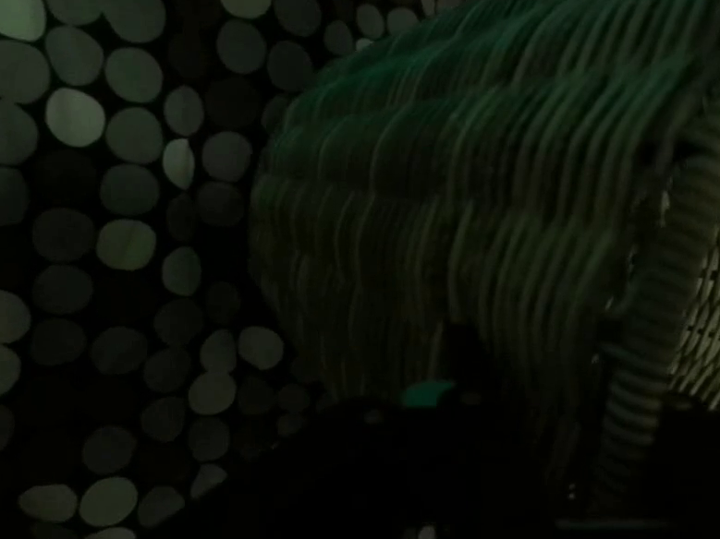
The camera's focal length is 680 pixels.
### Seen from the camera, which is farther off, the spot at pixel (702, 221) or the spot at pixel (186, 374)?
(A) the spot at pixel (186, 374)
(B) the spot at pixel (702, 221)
A

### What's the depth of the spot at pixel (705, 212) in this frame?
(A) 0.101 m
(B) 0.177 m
A

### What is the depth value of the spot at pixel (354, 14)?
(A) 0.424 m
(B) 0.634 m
A

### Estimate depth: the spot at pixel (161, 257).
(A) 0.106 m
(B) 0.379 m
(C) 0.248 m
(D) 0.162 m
B

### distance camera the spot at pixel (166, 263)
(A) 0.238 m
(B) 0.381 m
B

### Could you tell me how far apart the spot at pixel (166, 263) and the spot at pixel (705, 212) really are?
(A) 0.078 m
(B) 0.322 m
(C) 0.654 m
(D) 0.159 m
B

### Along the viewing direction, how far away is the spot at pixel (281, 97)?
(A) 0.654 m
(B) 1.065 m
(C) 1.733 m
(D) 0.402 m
D

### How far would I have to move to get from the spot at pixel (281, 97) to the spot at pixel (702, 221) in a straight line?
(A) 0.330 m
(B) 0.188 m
A

